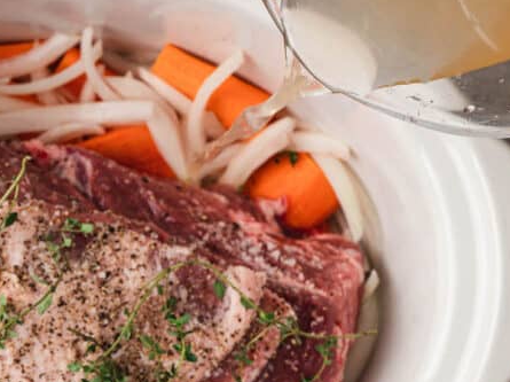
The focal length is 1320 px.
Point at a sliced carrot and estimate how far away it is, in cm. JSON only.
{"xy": [196, 76], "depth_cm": 50.1}
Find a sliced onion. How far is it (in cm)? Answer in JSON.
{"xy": [70, 116], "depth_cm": 50.1}
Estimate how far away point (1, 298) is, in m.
0.441
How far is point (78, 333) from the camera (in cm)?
44.2
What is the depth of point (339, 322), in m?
0.476
